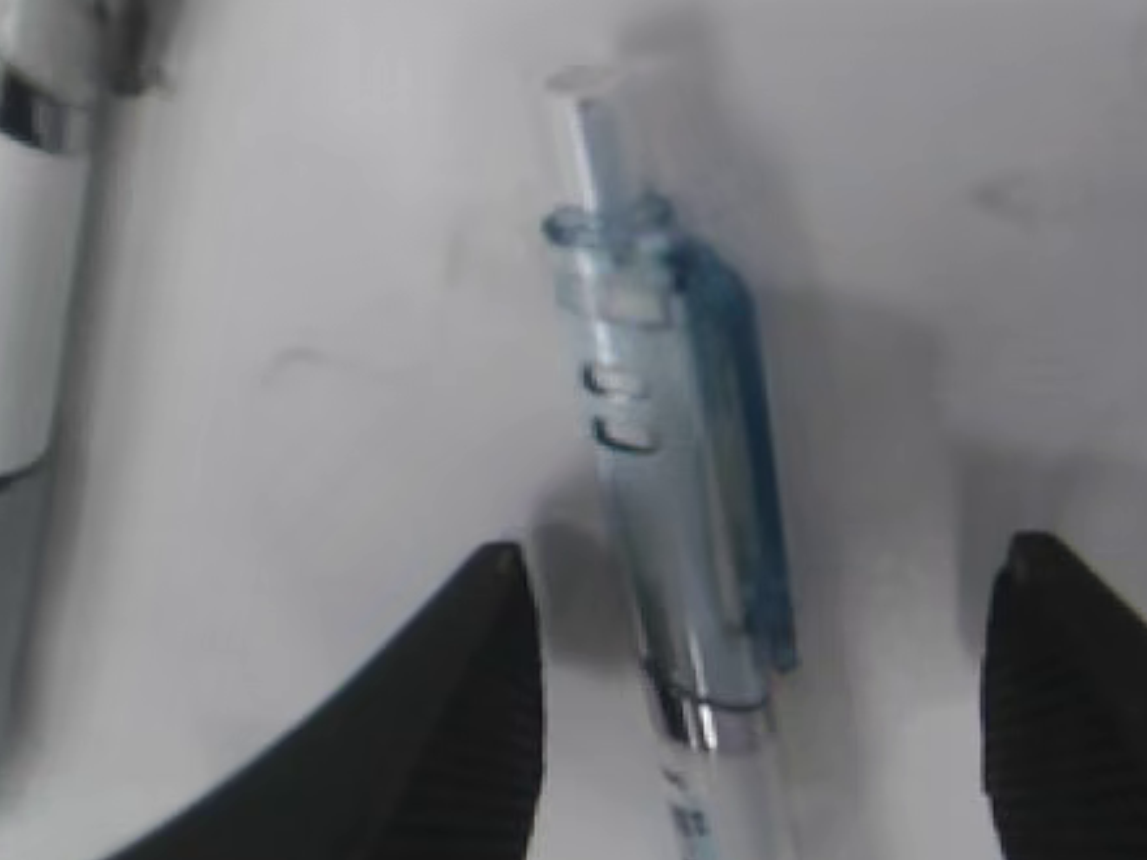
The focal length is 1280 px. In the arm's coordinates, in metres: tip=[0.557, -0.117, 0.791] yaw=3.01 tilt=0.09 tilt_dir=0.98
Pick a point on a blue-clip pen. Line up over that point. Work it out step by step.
Blue-clip pen: pixel (686, 595)
Where the gripper would land: (754, 575)
Error right in the picture ≈ -0.006 m
Error up in the picture ≈ 0.004 m
Picture right, in the arm's axes = (cos(yaw), sin(yaw)) = (cos(3.01), sin(3.01)) = (-0.991, 0.131)
Picture up, in the arm's axes = (-sin(yaw), cos(yaw)) = (-0.131, -0.991)
Move = error right * picture right + error up * picture up = -0.006 * (-0.991, 0.131) + 0.004 * (-0.131, -0.991) = (0.005, -0.005) m
New position = tip + move = (0.557, -0.117) + (0.005, -0.005) = (0.562, -0.122) m
Distance to move = sqrt(0.005^2 + (-0.005)^2) = 0.007 m
Already lined up (within 0.02 m)? 0.007 < 0.02, so yes
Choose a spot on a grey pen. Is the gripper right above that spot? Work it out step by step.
Grey pen: pixel (6, 254)
Where the gripper would land: (754, 575)
Error right in the picture ≈ -0.058 m
Error up in the picture ≈ 0.036 m
Picture right, in the arm's axes = (cos(yaw), sin(yaw)) = (cos(3.01), sin(3.01)) = (-0.991, 0.131)
Picture up, in the arm's axes = (-sin(yaw), cos(yaw)) = (-0.131, -0.991)
Move = error right * picture right + error up * picture up = -0.058 * (-0.991, 0.131) + 0.036 * (-0.131, -0.991) = (0.053, -0.043) m
New position = tip + move = (0.557, -0.117) + (0.053, -0.043) = (0.610, -0.160) m
Distance to move = sqrt(0.053^2 + (-0.043)^2) = 0.068 m
Lined up (within 0.02 m)? 0.068 >= 0.02, so no
